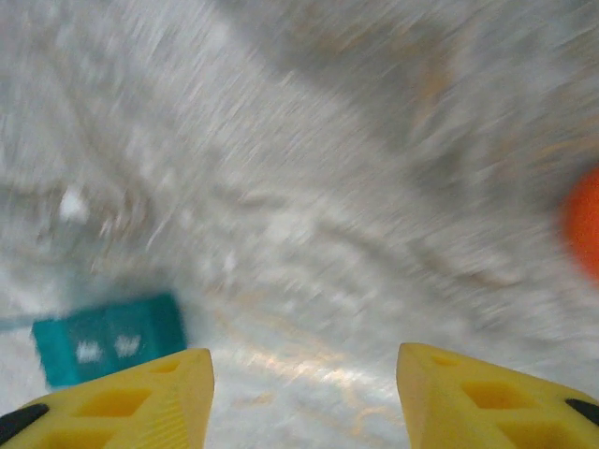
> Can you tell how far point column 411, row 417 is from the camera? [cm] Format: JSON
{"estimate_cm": 8.4}
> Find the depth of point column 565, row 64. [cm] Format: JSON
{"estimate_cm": 12.6}
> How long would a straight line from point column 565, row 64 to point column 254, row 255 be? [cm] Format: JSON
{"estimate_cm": 14.3}
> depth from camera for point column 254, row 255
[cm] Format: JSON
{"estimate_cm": 17.4}
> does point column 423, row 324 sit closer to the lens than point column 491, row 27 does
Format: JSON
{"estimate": false}
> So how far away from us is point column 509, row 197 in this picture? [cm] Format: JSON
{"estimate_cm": 13.6}
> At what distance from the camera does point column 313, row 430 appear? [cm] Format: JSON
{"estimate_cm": 17.5}
